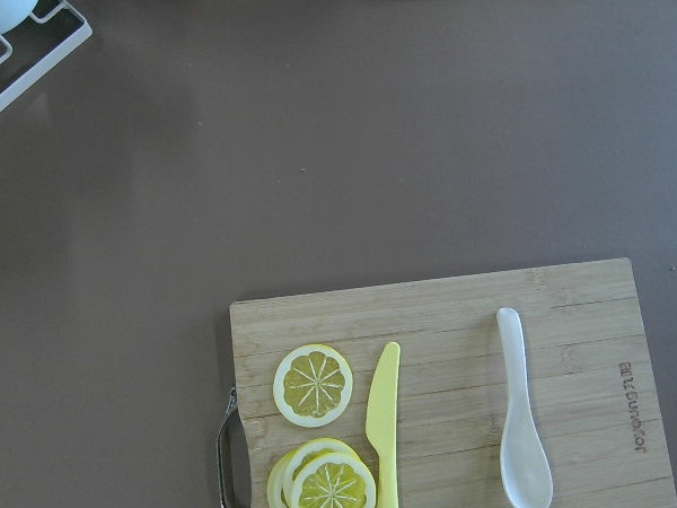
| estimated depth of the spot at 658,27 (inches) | 19.4 |
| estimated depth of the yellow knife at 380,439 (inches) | 15.0 |
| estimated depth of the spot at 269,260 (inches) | 16.3 |
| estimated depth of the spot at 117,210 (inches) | 16.0 |
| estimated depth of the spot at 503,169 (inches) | 17.8 |
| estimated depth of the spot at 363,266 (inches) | 16.6 |
